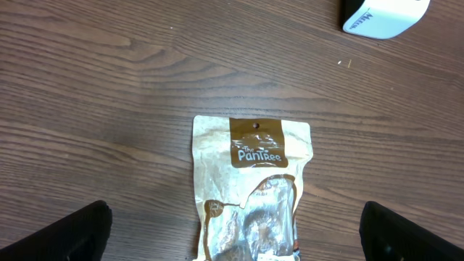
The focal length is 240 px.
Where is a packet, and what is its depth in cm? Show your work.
Pixel: (251, 152)
Edges: (194, 188), (302, 188)
Span in the image = 302 - 194 = 108 px
Actual span ≈ 14.1 cm
Depth = focal length · actual span / span in the image = 240 · 14.1 / 108 = 31.3 cm
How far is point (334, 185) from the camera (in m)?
0.326
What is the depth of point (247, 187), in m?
0.275
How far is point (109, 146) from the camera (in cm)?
26.4
